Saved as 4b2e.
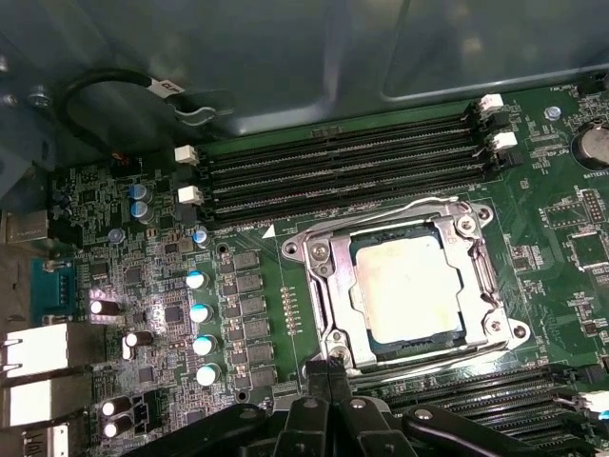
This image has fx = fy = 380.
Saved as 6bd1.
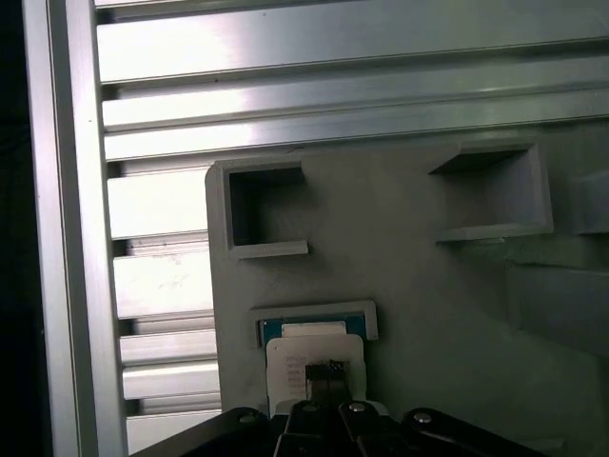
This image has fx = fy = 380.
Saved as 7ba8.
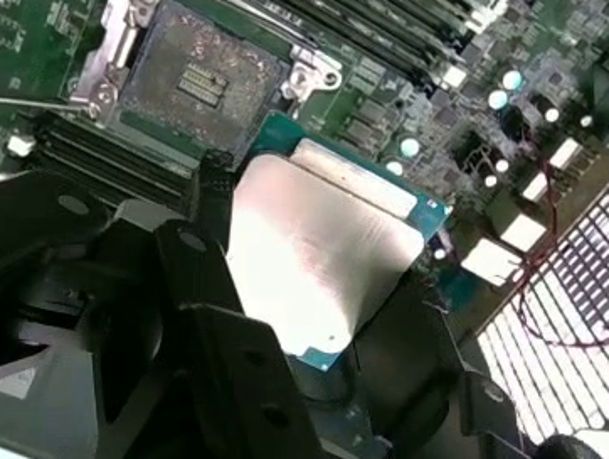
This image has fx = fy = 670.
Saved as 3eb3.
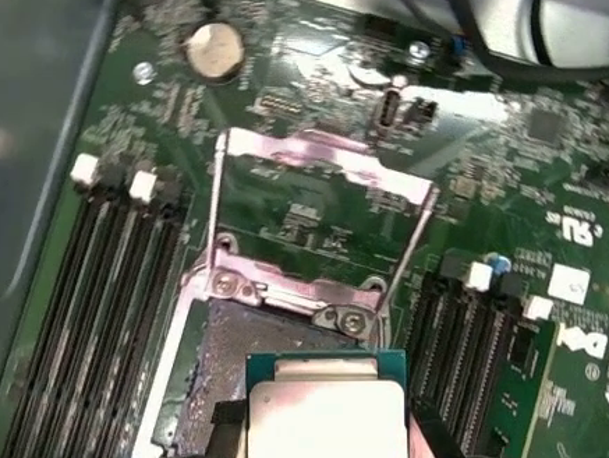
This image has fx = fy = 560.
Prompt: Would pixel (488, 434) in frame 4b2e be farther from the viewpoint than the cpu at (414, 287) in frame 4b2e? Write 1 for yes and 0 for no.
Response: 0

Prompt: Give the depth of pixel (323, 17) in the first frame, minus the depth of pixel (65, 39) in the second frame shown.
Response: -5.8 centimetres

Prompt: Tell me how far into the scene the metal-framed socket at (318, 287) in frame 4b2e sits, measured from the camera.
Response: Roughly 17.1 centimetres

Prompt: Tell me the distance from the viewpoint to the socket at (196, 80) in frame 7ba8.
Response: Roughly 29.1 centimetres

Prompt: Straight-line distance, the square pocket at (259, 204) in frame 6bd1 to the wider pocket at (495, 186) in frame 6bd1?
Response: Roughly 10.9 centimetres

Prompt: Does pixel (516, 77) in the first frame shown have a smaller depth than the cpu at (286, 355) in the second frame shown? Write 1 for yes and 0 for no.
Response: 0

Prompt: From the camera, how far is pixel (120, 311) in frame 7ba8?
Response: Roughly 10.4 centimetres

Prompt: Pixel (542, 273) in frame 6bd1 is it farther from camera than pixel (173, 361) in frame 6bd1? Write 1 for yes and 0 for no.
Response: 0

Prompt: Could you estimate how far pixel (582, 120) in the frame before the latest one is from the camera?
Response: Roughly 29.5 centimetres

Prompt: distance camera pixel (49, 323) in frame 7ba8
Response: Roughly 9.9 centimetres

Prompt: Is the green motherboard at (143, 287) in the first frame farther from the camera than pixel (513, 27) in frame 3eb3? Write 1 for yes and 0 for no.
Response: 0

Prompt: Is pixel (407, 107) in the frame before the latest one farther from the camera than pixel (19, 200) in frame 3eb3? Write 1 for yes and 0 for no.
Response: 1

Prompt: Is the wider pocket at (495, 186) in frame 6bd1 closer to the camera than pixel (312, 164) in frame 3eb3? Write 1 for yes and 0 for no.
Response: 1

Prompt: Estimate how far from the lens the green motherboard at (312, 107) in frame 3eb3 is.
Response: Roughly 20.0 centimetres

